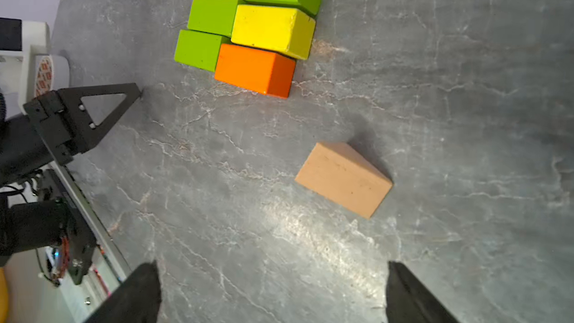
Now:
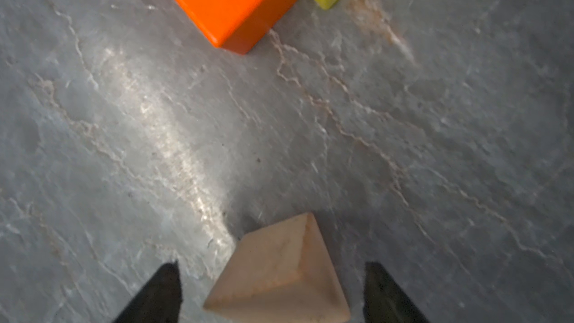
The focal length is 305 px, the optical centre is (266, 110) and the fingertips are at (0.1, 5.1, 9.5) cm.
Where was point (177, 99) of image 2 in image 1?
[272, 134]
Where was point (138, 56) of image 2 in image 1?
[252, 127]
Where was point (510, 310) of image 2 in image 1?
[468, 125]
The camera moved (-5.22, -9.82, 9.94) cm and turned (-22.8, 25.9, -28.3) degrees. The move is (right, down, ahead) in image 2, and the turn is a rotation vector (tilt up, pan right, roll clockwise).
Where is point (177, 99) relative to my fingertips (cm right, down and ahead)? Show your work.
Same point in image 1: (272, 134)
Lens distortion: small
With the camera's turn undone = (272, 134) rotated by (22.8, -25.9, 28.3) degrees = (145, -30)
Shift in y = -30 - 99 = -129 px
Pixels from centre = -30 - 110 = -140 px
Depth = (focal length * move down - pixels from centre * move ahead) / shift = (305 * (-9.82) - (-140) * 9.94) / (-129) = (-2995.1 - (-1391.6)) / (-129) = -1603.5 / (-129) = 12.4 cm
Right of the camera = (x - centre x) * depth / focal length = (177 - 266) * 12.4 / 305 = -3.6 cm
Down from the camera = (y - centre y) * depth / focal length = (99 - 110) * 12.4 / 305 = -0.4 cm
Offset = (right, down, depth) - fingertips = (-3.6, -0.4, 12.4) - (0.1, 5.1, 9.5) = (-3.7, -5.5, 2.9) cm
Would the fingertips close on that exact spot? no
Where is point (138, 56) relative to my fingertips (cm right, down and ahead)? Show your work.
Same point in image 1: (252, 127)
Lens distortion: small
With the camera's turn undone = (252, 127) rotated by (22.8, -25.9, 28.3) degrees = (124, -53)
Shift in y = -53 - 56 = -109 px
Pixels from centre = -53 - 110 = -163 px
Depth = (focal length * move down - pixels from centre * move ahead) / shift = (305 * (-9.82) - (-163) * 9.94) / (-109) = (-2995.1 - (-1620.22)) / (-109) = -1374.88 / (-109) = 12.6 cm
Right of the camera: about -5.3 cm
Down from the camera: about -2.1 cm
Offset = (right, down, depth) - fingertips = (-5.3, -2.1, 12.6) - (0.1, 5.1, 9.5) = (-5.4, -7.2, 3.1) cm
Would the fingertips close on that exact spot? no
